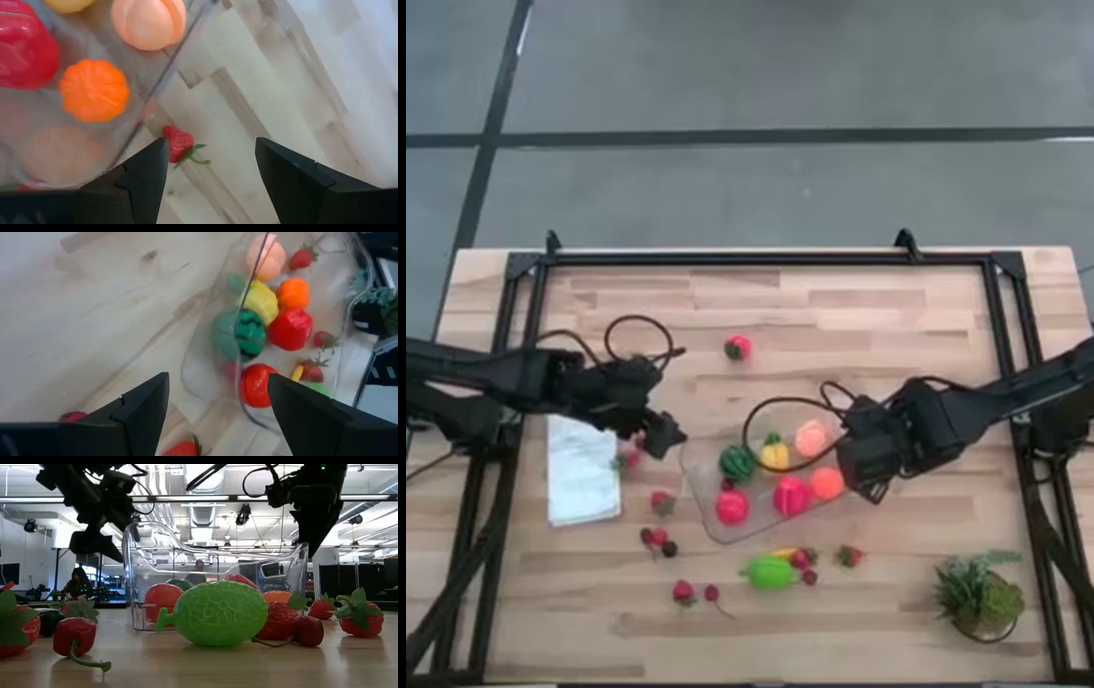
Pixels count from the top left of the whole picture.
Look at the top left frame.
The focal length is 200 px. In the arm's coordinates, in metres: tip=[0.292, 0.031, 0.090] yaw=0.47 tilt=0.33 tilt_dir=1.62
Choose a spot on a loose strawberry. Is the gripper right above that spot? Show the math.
Loose strawberry: pixel (178, 143)
Spot straight below the gripper: (195, 124)
Gap right in the image ≈ -0.018 m
Gap up in the image ≈ -0.014 m
Image right, in the arm's axes = (cos(yaw), sin(yaw)) = (cos(0.47), sin(0.47)) = (0.892, 0.453)
Image up, in the arm's axes = (-sin(yaw), cos(yaw)) = (-0.453, 0.892)
Move = gap right · image right + gap up · image up = -0.018 · (0.892, 0.453) + (-0.014) · (-0.453, 0.892) = (-0.010, -0.021) m
New position = tip + move = (0.292, 0.031) + (-0.010, -0.021) = (0.282, 0.010) m
Distance to move = √((-0.010)² + (-0.021)²) = 0.023 m
Lined up (within 0.02 m)? 0.023 ≥ 0.02, so no
